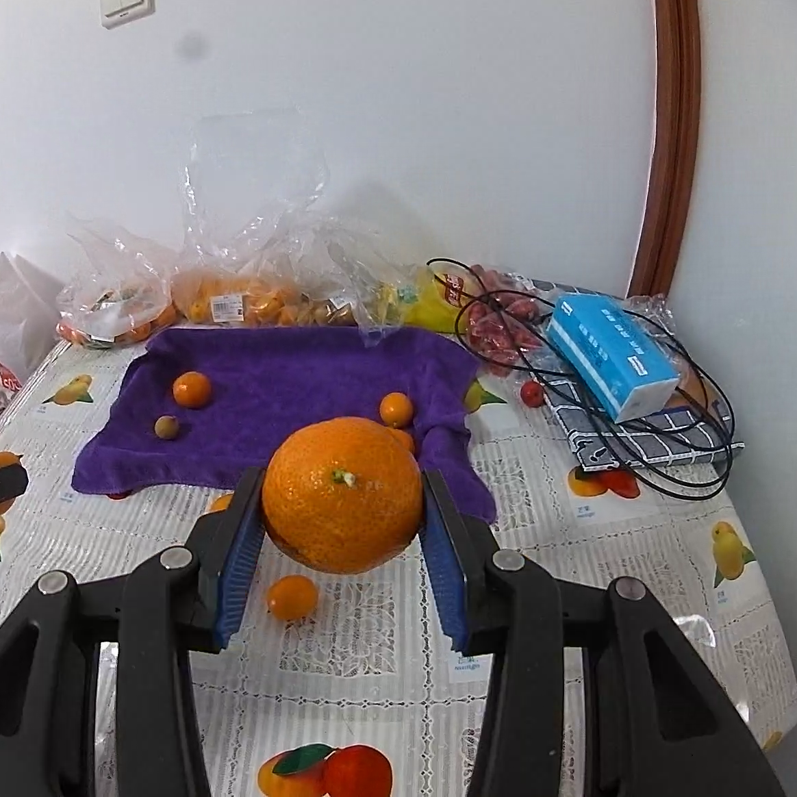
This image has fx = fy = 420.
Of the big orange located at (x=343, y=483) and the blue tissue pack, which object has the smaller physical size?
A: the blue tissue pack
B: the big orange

B

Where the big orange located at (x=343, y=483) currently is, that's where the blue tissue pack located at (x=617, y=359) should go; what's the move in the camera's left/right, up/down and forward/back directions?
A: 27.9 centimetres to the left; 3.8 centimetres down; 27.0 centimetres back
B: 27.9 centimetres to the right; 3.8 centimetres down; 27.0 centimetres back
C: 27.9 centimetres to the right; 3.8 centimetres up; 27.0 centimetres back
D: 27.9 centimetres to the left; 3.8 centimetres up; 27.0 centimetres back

A

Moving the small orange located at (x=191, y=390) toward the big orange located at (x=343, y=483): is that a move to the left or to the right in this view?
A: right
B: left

A

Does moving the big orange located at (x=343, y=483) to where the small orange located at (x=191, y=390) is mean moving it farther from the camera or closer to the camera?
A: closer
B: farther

B

